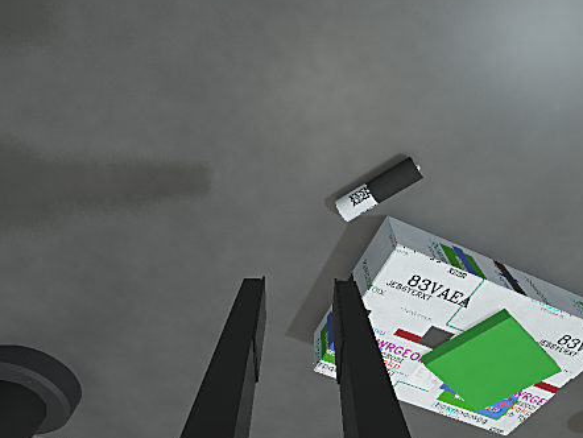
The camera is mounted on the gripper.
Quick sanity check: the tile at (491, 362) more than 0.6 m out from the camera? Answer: No
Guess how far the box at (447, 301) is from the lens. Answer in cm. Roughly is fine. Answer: Approximately 22 cm
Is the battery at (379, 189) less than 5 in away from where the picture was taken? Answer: No
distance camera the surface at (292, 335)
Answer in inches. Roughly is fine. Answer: Approximately 11 in
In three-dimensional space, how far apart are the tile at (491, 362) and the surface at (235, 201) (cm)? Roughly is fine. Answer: Approximately 19 cm
